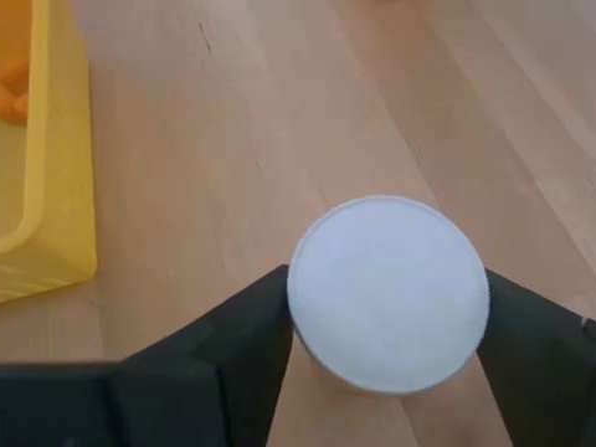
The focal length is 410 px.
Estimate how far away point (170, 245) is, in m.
0.160
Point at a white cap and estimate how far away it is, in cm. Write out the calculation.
Pixel: (388, 284)
Edges: (288, 294), (488, 294)
Size in pixels = 488 - 288 = 200 px
Real size ≈ 4.5 cm
Distance = focal length * real size / size in pixels = 410 * 4.5 / 200 = 9.2 cm
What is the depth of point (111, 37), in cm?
21.0
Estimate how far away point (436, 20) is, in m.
0.231
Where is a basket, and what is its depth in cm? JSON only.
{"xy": [35, 174], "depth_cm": 10.9}
